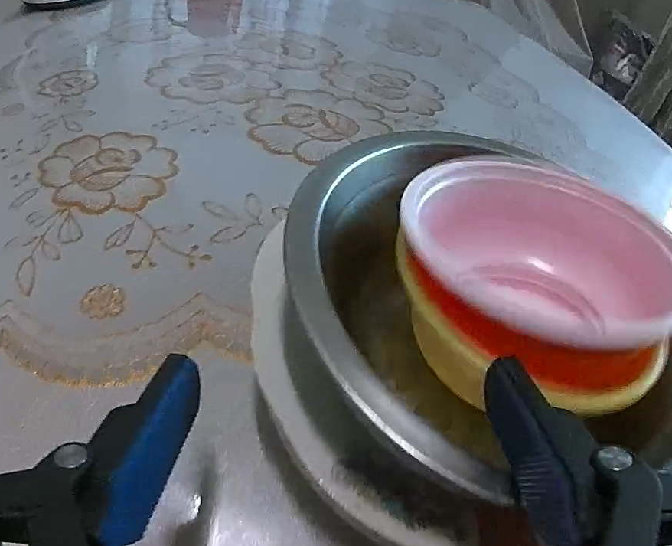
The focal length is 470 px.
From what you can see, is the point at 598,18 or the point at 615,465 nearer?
the point at 615,465

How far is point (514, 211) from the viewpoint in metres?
0.191

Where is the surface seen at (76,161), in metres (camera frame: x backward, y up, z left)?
(-0.256, 0.067, 0.162)

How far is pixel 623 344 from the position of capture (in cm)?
11.6

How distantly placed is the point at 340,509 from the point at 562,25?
2.212 meters

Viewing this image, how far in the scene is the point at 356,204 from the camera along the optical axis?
178mm

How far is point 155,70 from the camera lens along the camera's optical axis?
14.07 inches

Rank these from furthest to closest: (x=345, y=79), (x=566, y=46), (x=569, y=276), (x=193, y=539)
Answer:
(x=566, y=46) > (x=345, y=79) > (x=569, y=276) > (x=193, y=539)

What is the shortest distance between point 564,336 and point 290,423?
8.0 cm

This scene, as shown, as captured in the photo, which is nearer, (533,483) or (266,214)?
(533,483)

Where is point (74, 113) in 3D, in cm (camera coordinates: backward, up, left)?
(-29.2, 11.3, 19.3)

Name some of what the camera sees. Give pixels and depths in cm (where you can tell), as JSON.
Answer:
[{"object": "gold floral lace mat", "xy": [100, 174]}, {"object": "metal bowl", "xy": [345, 235], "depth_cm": 17.1}, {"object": "yellow bowl", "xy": [452, 358], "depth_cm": 13.3}, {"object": "patterned white plate", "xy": [299, 434], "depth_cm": 12.9}]

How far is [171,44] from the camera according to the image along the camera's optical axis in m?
0.402

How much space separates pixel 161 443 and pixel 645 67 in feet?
8.926

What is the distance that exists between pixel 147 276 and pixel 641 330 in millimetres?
201

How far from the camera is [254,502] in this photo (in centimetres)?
15.0

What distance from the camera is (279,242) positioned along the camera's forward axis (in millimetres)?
182

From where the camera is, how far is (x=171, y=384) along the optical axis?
0.316 ft
